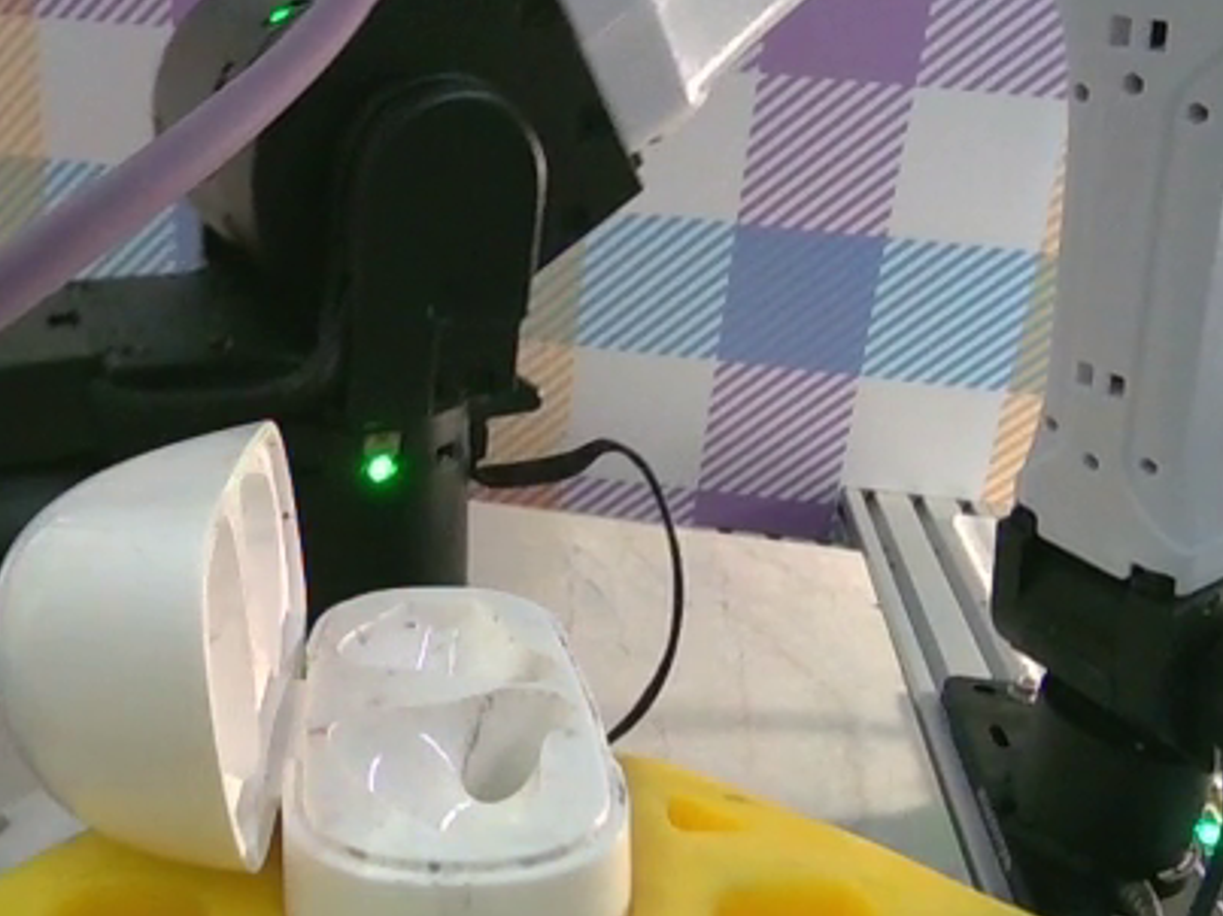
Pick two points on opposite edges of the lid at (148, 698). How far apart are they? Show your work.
Physical size ≈ 2.5 cm
Endpoints: (148, 453), (148, 850)
Apparent size = 850 - 453 = 397 px
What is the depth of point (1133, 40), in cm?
31.9
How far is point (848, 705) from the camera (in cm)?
54.1
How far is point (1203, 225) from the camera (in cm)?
32.5
